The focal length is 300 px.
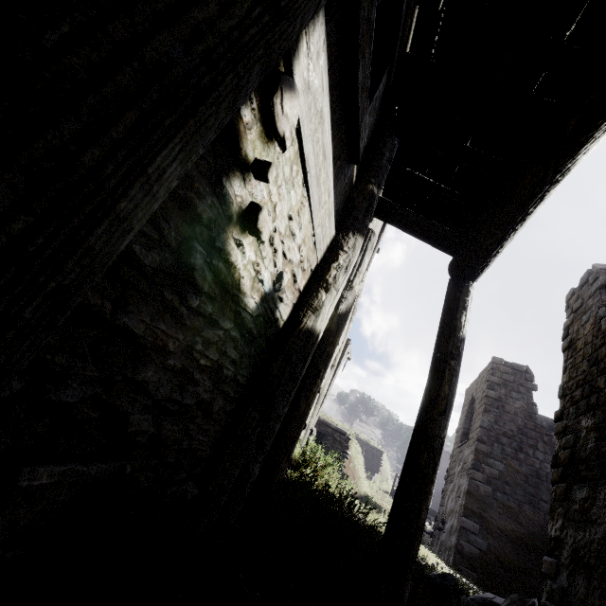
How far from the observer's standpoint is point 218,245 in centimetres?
154

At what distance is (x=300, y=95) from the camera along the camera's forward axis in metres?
1.70

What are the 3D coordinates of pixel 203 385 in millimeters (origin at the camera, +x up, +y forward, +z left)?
(-509, 1860, 613)

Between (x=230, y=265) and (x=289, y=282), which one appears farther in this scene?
(x=289, y=282)

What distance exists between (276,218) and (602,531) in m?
8.68

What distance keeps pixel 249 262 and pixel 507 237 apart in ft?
13.0

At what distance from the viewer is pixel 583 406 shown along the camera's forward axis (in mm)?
7844

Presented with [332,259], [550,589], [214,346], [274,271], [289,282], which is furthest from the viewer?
[550,589]

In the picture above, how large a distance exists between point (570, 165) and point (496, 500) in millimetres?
15905

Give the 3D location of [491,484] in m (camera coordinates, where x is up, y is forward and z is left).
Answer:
(-8.38, 14.00, -8.73)

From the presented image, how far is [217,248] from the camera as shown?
5.06 ft

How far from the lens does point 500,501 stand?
13.6 m

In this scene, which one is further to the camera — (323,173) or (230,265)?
(323,173)

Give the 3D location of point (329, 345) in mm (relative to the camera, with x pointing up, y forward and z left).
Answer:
(-706, 5078, -452)

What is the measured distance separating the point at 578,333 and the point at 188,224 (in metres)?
12.2

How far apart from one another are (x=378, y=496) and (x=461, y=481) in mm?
9552

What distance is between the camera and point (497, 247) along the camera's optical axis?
14.5ft

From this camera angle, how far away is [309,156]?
2.08m

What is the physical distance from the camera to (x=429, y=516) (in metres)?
26.5

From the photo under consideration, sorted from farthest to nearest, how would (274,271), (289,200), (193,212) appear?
(274,271) → (289,200) → (193,212)

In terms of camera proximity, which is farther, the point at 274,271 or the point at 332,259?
the point at 332,259

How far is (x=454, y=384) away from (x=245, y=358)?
360 centimetres

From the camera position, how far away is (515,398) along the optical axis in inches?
621
